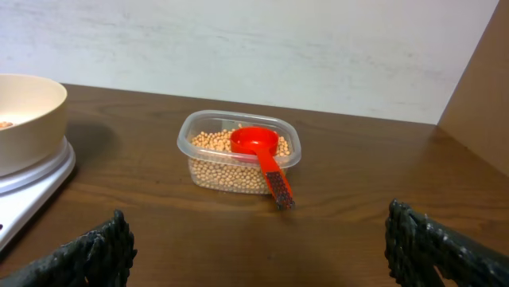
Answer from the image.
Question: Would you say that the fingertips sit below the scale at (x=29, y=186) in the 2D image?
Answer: yes

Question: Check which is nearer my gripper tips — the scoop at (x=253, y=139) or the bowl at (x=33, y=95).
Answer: scoop

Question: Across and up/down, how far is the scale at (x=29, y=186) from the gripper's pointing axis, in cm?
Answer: 24.5 left, 8.9 down

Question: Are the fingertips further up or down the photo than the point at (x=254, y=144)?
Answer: down

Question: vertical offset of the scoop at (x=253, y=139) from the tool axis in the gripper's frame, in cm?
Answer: 7.4 down

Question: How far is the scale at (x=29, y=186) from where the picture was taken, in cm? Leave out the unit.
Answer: 28.0

